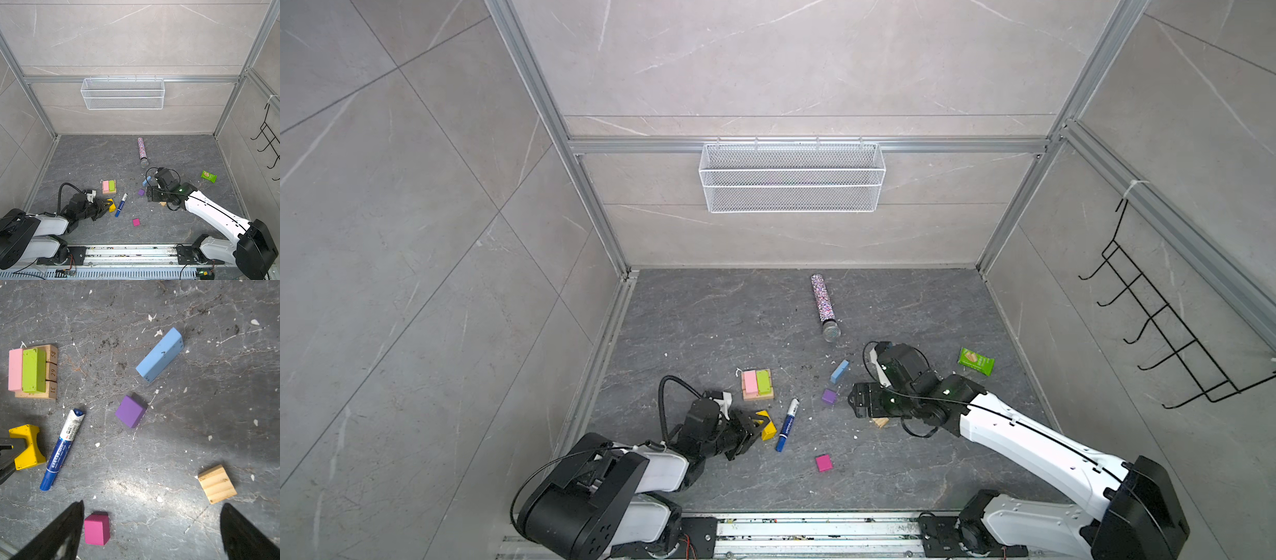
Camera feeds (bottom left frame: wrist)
**Question:** Quick one: fingertip distance to the marker pen @ 62,450?
A) 18.7 cm
B) 136.9 cm
C) 70.5 cm
D) 36.3 cm
**Answer:** A

**Question:** Give the horizontal offset in the image from the fingertips to the magenta cube @ 96,529.
A) 7.3 cm right
B) 7.3 cm left
**Answer:** B

**Question:** Would lining up on the tan cube @ 217,484 mean heading right?
A) No
B) Yes
**Answer:** B

**Question:** How far are you from the pink block @ 15,369? Measure from the fingertips.
A) 61.1 cm
B) 130.8 cm
C) 28.6 cm
**Answer:** C

